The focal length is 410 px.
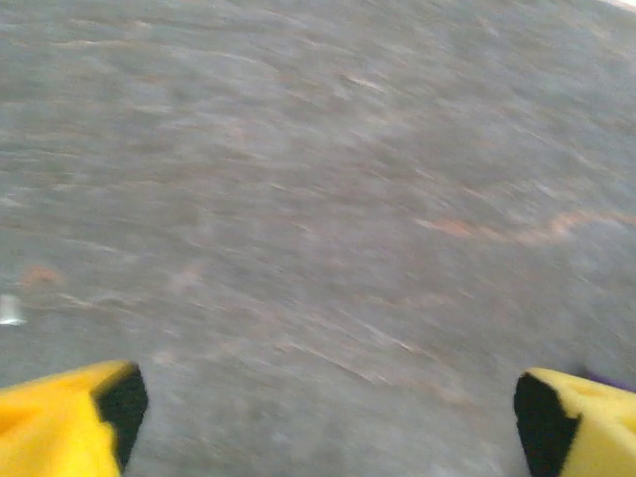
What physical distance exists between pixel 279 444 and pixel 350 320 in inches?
2.85

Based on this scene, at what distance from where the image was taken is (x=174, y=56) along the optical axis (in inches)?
11.64

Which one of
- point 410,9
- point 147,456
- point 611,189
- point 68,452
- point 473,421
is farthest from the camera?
point 410,9

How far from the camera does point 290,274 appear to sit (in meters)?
0.24

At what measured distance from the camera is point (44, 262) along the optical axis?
0.724 ft

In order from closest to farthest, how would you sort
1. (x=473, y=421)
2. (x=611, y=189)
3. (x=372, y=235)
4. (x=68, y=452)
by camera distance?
(x=68, y=452)
(x=473, y=421)
(x=372, y=235)
(x=611, y=189)

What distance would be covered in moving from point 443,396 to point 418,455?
0.03 m

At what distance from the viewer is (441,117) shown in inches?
11.94

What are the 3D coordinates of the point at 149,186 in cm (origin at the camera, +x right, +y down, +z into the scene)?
(-10.2, -3.1, 24.8)

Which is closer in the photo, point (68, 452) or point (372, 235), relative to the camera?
point (68, 452)

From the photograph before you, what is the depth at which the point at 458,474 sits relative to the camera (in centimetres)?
20.1

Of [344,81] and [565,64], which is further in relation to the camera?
[565,64]

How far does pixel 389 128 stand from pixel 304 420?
199 mm

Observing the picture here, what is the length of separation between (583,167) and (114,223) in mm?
323

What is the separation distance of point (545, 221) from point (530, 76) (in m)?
0.14

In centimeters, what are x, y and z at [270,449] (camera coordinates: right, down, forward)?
(-2.3, 10.2, 19.6)

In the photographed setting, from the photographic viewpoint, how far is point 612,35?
1.233 ft

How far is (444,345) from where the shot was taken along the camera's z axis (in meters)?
0.23

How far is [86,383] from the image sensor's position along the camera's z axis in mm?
85

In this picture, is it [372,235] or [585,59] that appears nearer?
[372,235]

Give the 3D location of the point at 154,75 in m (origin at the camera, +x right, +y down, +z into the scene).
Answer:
(-0.114, -0.114, 0.286)

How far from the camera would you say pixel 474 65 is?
0.33 meters

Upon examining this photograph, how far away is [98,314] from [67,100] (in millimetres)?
150
